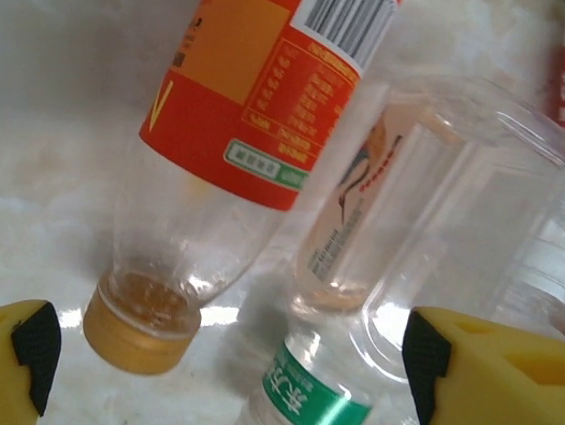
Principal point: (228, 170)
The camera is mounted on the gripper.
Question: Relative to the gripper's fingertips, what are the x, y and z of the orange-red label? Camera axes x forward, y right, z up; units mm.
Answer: (18, 17, 75)

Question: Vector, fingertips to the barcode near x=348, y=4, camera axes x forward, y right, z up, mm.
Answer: (20, 32, 79)

